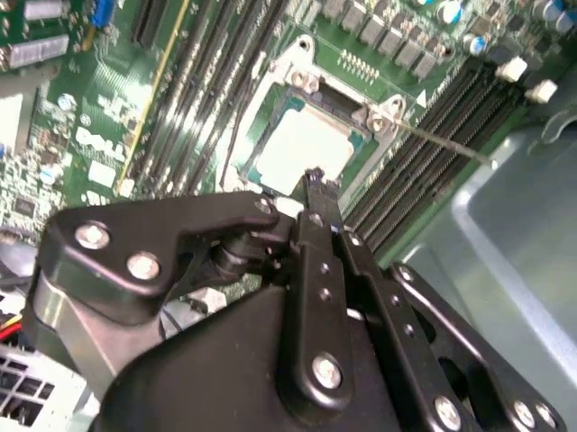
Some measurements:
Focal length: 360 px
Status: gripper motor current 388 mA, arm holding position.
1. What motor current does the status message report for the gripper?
The reported gripper motor current is 388 mA.
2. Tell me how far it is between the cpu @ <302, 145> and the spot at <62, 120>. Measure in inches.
approx. 5.0 in
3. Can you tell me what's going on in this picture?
A black robotic gripper is reaching over a green computer motherboard, with its tip near the processor socket.
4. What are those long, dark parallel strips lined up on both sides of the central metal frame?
Memory slots
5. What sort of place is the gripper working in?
It is working inside an open computer case.
